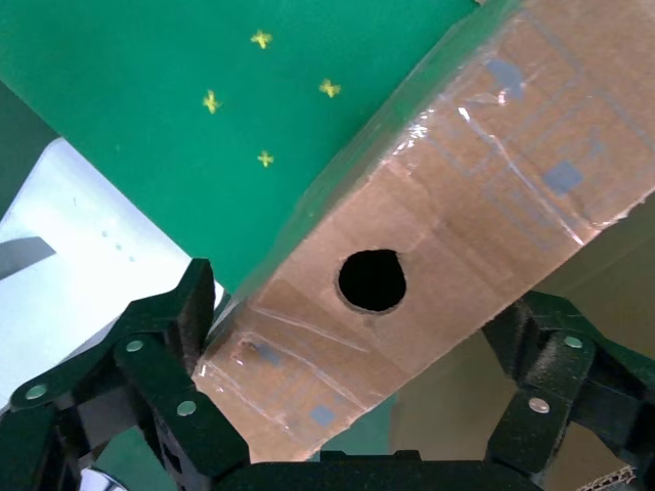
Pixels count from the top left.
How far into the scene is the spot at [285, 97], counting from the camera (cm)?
33.6
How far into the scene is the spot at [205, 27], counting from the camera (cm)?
32.8
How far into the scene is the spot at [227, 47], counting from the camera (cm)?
33.1
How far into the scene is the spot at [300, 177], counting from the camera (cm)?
35.6
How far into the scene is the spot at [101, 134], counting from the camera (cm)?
38.5
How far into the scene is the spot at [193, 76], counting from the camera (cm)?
34.5
